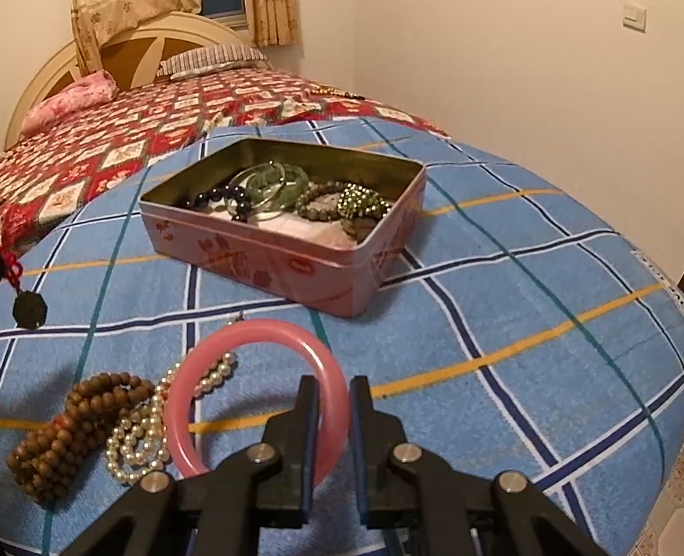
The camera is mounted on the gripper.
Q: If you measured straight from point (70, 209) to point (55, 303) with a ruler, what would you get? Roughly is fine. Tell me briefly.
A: ~29 cm
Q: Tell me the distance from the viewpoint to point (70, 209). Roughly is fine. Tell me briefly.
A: Depth: 40 cm.
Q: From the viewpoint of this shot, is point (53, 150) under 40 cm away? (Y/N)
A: N
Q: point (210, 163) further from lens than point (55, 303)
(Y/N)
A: Y
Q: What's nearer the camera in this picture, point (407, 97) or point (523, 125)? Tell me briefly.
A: Point (523, 125), I think.
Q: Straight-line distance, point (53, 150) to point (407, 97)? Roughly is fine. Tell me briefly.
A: Somewhere around 181 cm.
